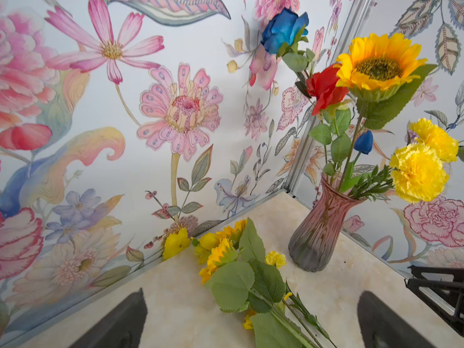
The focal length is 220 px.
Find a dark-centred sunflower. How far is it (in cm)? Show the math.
Location: (378, 66)
Edges: (381, 36), (381, 100)
Size in pixels = 100 - 36 = 64 px
True size ≈ 7.1 cm
Depth = focal length · true size / size in pixels = 220 · 7.1 / 64 = 24.4 cm
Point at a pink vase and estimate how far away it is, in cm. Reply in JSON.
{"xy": [321, 234], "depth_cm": 48.3}
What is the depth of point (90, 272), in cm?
35.7
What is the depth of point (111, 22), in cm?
22.5
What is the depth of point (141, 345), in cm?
33.1
